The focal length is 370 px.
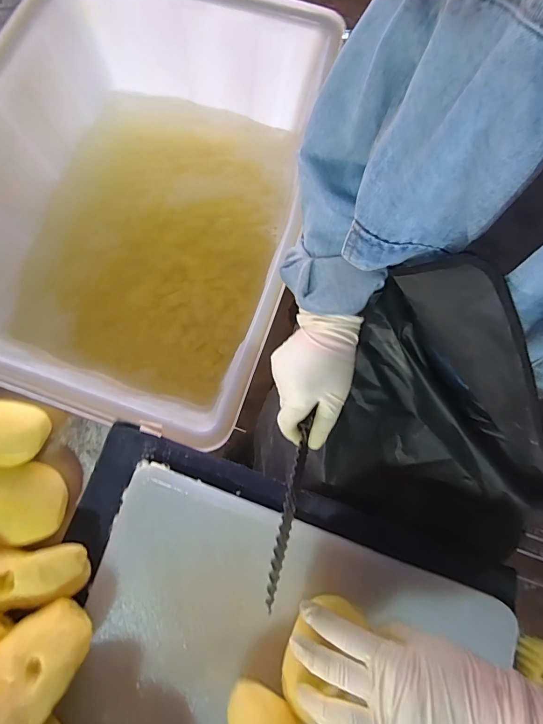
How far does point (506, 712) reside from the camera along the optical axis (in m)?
0.31

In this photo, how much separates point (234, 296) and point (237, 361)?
400mm

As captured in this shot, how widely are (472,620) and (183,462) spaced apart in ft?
1.01

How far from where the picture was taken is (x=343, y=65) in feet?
0.75

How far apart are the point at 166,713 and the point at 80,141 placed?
1116 mm

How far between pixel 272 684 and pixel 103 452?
0.26 metres

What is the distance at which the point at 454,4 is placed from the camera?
134mm

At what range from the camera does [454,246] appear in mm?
223

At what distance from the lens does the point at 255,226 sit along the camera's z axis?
37.10 inches

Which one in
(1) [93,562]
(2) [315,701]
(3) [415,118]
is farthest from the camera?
(1) [93,562]

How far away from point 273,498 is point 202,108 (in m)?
1.00

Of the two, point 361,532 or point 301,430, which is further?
point 361,532

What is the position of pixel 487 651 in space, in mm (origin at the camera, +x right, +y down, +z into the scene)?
(182, 245, 409)

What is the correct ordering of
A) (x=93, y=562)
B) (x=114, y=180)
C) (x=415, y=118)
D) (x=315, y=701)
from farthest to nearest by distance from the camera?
(x=114, y=180) → (x=93, y=562) → (x=315, y=701) → (x=415, y=118)

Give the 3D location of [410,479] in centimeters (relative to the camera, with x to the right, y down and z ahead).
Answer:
(14.9, 12.3, 47.8)

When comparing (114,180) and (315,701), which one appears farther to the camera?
(114,180)

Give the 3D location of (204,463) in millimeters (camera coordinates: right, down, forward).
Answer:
(-79, 104, 422)

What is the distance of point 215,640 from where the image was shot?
15.90 inches

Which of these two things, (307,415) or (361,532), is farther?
(361,532)

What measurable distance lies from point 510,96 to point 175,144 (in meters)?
1.00

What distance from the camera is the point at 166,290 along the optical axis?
943 mm

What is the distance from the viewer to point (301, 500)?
1.424 feet

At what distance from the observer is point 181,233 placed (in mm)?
943
